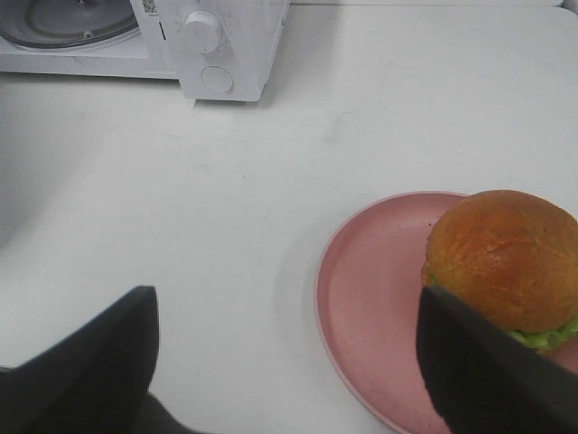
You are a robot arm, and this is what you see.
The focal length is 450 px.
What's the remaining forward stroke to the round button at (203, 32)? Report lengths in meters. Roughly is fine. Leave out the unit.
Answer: 0.37
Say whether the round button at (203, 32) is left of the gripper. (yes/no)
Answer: yes
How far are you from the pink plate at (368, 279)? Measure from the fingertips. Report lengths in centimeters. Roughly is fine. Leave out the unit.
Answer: 27
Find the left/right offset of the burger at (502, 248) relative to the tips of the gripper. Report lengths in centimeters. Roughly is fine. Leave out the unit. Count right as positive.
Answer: +14
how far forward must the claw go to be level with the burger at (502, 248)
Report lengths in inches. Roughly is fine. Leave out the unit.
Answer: 6
